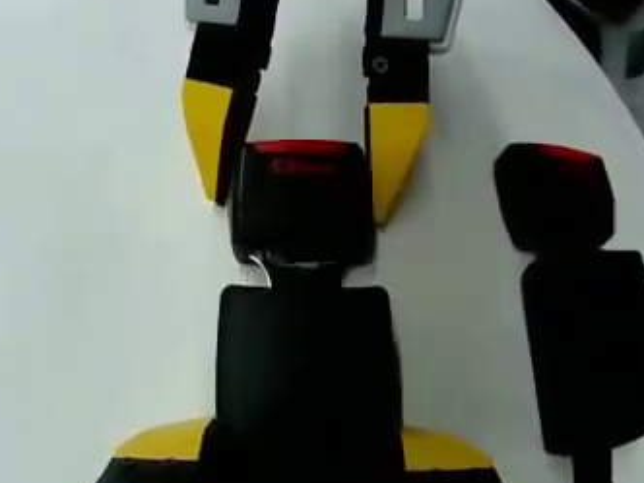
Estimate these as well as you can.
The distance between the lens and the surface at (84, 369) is 12.7 cm.
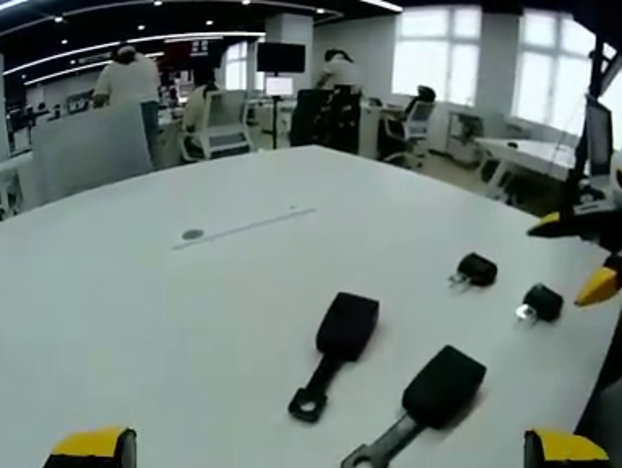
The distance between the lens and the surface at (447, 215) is 68.1 cm.
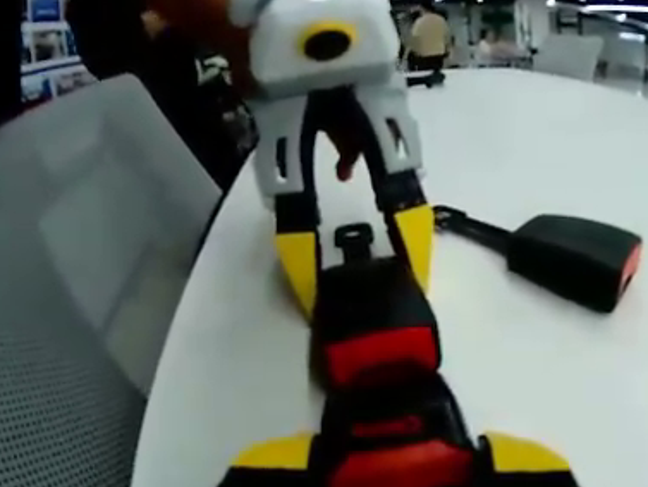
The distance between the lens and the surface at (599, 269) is 14.0 cm.
